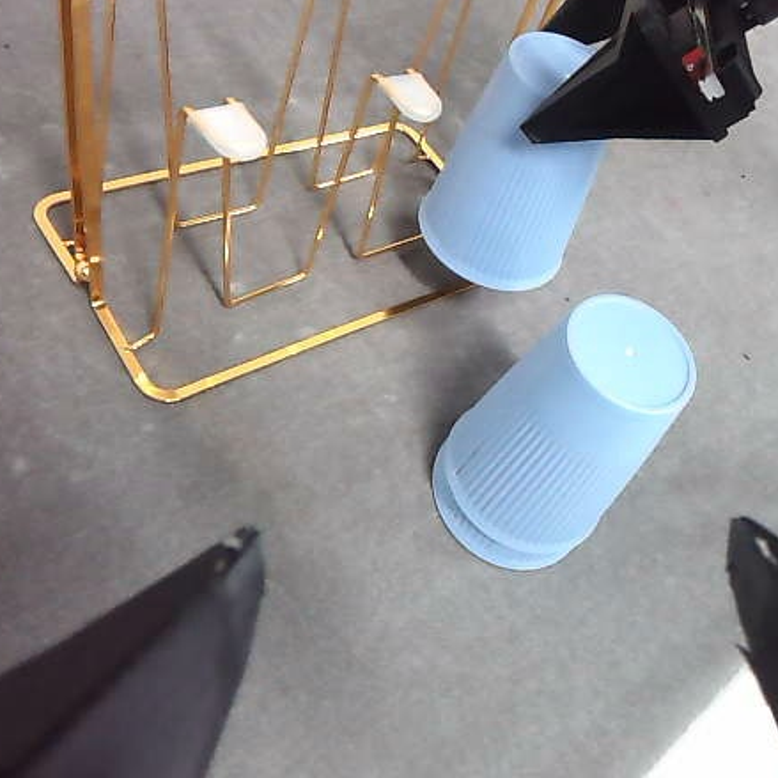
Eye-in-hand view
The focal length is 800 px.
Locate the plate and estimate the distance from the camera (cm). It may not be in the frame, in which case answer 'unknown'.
unknown
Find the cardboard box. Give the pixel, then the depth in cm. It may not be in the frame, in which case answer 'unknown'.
unknown
